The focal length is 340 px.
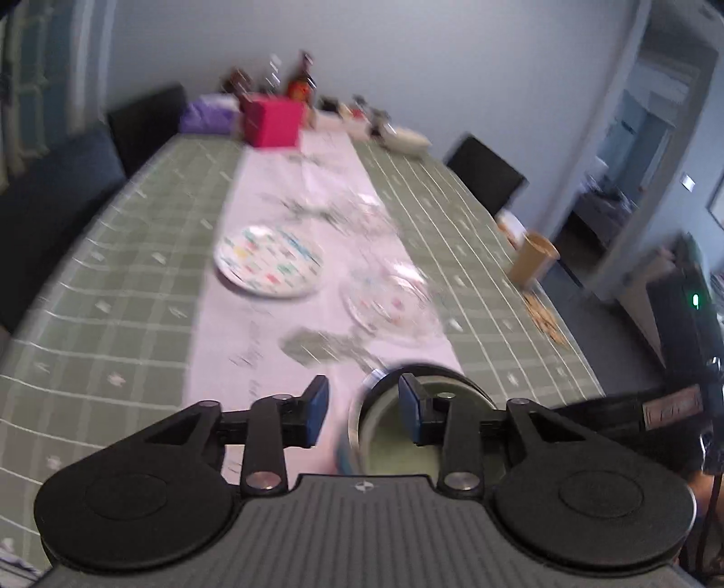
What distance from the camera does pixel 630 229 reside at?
6.112 feet

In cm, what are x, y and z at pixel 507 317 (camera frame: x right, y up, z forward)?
(22.2, -2.4, 48.9)

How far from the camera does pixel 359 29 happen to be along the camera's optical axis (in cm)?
84.7

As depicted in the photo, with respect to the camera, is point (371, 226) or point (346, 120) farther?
point (346, 120)

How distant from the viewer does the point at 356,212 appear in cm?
60.3

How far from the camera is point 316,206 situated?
586 mm

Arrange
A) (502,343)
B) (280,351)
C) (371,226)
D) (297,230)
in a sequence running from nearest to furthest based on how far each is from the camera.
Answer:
(280,351) → (502,343) → (297,230) → (371,226)

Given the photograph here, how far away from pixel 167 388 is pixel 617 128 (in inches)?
236.92

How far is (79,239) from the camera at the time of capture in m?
0.363

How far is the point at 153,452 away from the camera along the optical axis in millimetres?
61

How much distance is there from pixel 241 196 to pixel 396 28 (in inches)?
33.86

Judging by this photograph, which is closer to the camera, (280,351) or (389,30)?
(280,351)

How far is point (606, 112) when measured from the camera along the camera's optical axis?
108.2 cm

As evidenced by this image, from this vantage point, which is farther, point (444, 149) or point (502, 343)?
point (444, 149)

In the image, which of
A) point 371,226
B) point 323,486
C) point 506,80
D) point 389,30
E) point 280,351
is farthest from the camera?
point 506,80

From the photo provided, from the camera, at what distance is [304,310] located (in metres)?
0.391

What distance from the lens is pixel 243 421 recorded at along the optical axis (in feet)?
0.292

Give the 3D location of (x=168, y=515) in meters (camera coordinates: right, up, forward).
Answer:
(-0.035, -0.038, 0.044)

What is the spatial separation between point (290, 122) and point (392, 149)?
0.341m

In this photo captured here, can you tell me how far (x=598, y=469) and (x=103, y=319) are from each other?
1.364 ft

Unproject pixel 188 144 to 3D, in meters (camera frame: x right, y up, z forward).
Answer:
(-0.433, 0.390, 0.692)

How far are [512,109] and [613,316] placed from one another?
1.968 m

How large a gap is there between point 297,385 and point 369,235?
0.317m
